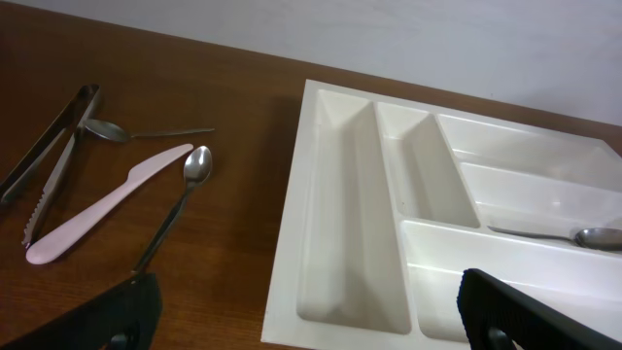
Is the gripper more to the left than the thin metal handle at column 160, row 234 is?
A) No
B) Yes
A
Am I to the right of the pink knife at column 59, row 239, meaning I should slide left?
A) No
B) Yes
B
How far must the jaws travel forward to reach the level of the steel spoon at column 601, row 238?
A) 44.4 cm
B) 95.1 cm
C) 20.8 cm
D) 203.4 cm
C
How far ahead of your fingertips is the thin metal handle at column 160, row 234, counting only the way the gripper faces?
A) 98.9 cm
B) 51.7 cm
C) 27.1 cm
D) 14.2 cm
D
